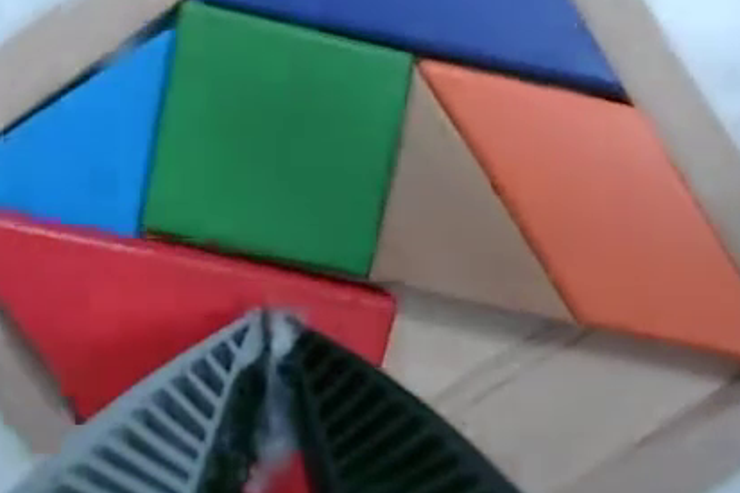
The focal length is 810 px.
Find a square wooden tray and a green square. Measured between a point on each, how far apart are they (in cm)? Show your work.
Square wooden tray: pixel (636, 79), depth ≈ 11.5 cm
Green square: pixel (278, 142), depth ≈ 11.5 cm
Offset across the image ≈ 5.1 cm
Depth offset = 11.5 - 11.5 = 0.0 cm
Total distance = √(offset across the image² + depth offset²) = √(5.1² + 0.0²) = 5.1 cm
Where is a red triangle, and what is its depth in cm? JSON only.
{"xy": [131, 305], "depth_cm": 12.1}
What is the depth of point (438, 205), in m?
0.12
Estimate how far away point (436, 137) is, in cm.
11.5
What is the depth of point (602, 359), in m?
0.12
